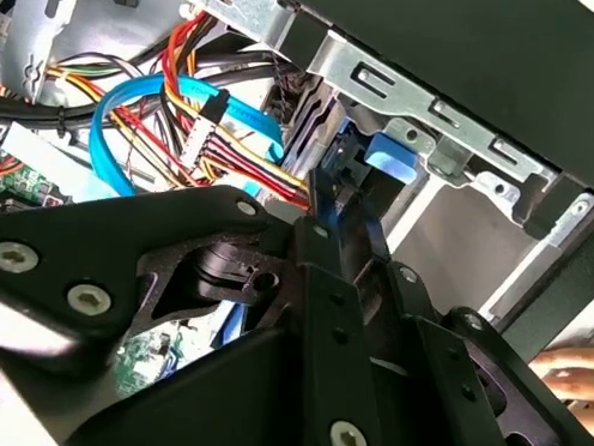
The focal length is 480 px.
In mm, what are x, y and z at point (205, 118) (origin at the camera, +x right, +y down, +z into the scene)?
(-26, -30, 137)

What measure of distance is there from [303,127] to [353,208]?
71 millimetres

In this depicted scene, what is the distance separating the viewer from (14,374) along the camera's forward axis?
66 mm

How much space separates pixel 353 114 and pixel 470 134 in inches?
1.56

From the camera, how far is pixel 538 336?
0.162 m

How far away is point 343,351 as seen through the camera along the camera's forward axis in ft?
0.261

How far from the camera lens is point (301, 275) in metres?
0.098

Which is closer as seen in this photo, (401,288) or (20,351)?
(20,351)

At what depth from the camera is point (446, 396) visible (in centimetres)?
8.0

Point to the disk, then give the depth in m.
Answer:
[385, 155], 0.143 m

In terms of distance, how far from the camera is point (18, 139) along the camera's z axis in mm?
104

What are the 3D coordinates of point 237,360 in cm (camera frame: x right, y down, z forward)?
(-1.0, 2.3, 7.8)

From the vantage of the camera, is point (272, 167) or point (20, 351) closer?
point (20, 351)

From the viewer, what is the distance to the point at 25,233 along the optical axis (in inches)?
2.90

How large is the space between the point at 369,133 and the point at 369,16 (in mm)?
38

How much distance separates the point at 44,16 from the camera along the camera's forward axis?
0.220 metres

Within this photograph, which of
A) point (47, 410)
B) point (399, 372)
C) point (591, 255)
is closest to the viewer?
point (47, 410)

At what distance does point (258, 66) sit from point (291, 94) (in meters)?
0.048
